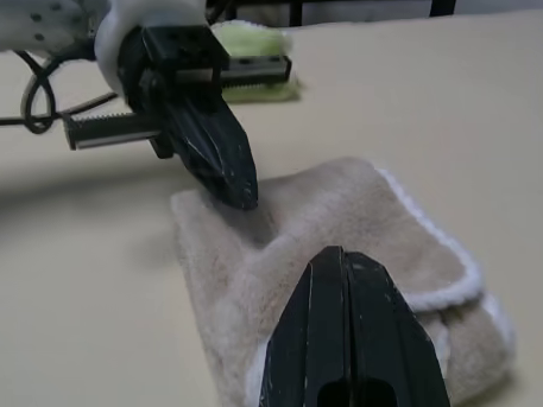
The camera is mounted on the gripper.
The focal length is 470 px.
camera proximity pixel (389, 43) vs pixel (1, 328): pixel (1, 328)
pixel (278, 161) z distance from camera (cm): 38
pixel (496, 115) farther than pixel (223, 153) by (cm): 24
